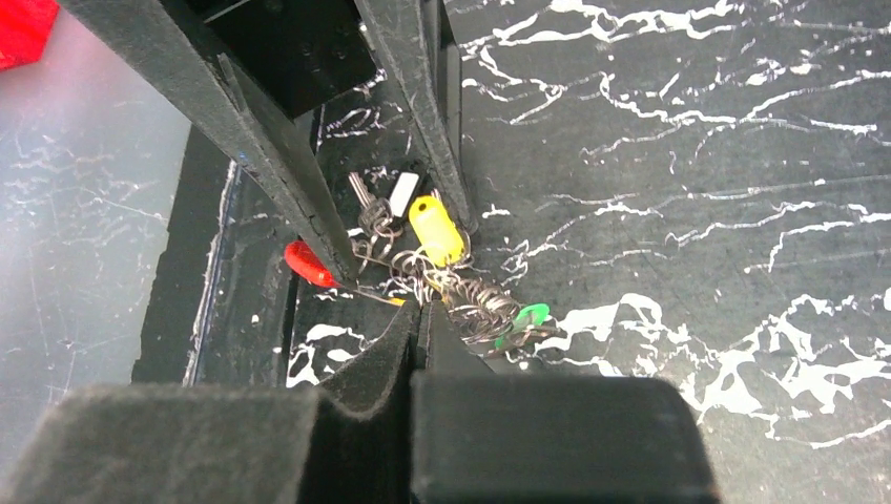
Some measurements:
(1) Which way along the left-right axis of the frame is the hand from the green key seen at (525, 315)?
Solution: Left.
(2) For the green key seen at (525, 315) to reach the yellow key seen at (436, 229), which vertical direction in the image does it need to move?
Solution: Up.
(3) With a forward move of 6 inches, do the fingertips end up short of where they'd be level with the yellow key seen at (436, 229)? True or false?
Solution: False.
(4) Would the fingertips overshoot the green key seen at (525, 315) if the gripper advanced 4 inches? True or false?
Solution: True.
